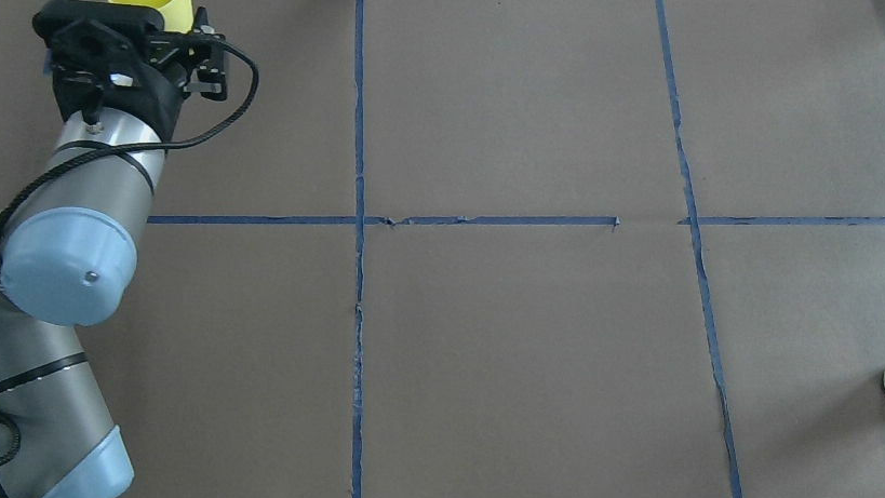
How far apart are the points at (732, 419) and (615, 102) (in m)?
0.417
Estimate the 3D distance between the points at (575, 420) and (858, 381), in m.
0.317
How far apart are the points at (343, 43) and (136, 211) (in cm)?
55.2
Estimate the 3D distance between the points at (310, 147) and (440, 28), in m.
0.245
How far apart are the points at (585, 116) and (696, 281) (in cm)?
24.8
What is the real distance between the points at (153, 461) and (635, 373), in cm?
52.9
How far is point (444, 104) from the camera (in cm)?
95.6
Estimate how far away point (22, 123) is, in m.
0.939
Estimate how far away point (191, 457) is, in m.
0.797
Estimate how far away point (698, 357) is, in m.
0.842
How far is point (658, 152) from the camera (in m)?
0.933
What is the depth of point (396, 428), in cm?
81.0
